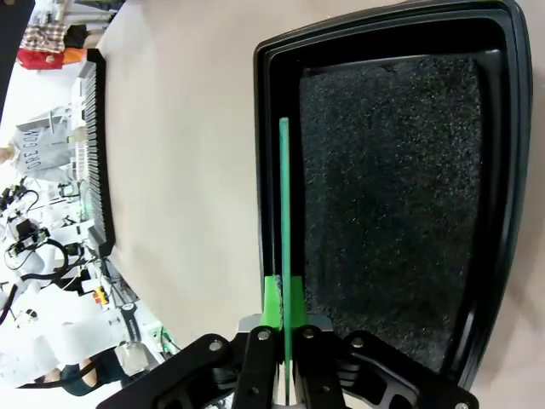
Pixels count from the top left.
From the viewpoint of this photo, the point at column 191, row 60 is 26.9 cm away.
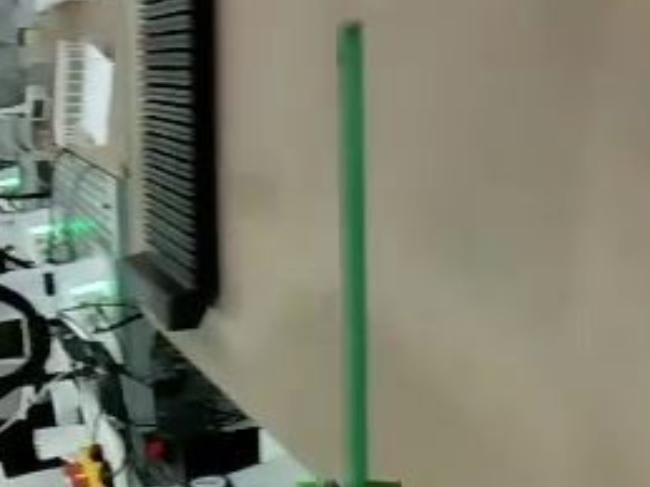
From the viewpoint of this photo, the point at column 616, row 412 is 33.5 cm away.
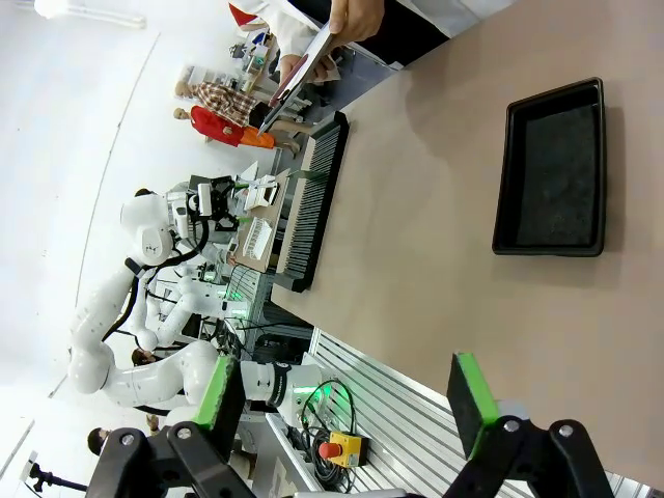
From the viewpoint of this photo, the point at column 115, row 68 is 426.8 cm away.
